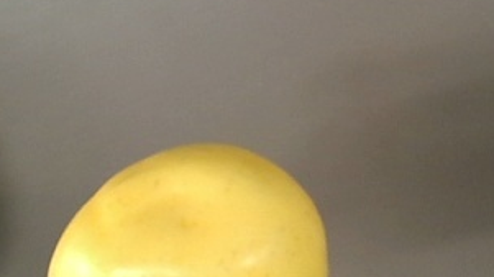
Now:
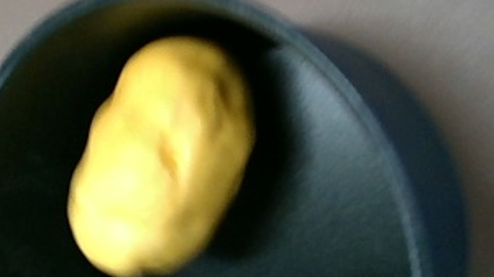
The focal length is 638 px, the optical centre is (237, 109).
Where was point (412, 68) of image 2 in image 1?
out of view
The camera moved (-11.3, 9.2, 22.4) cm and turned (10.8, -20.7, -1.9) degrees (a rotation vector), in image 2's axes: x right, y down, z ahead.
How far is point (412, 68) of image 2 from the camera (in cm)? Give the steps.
Same point in image 1: out of view, so can't triangulate
Depth ≈ 23.3 cm
